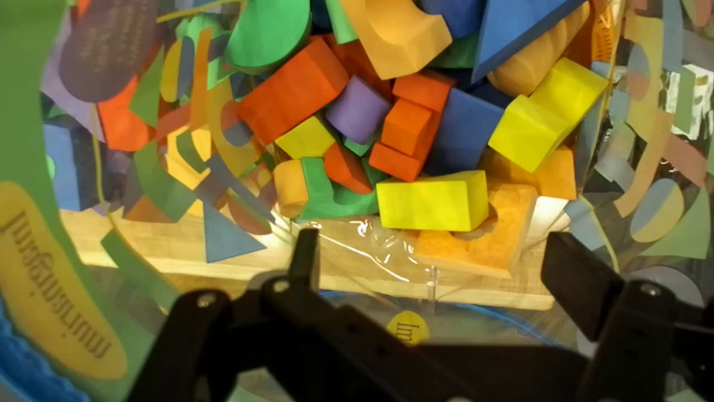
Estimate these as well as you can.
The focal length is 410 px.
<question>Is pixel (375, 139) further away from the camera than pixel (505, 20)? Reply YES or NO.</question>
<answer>YES</answer>
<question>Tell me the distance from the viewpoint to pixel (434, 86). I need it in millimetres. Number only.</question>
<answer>274</answer>
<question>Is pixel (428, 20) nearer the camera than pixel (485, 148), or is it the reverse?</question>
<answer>pixel (428, 20)</answer>
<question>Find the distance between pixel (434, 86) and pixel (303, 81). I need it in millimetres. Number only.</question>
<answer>89</answer>
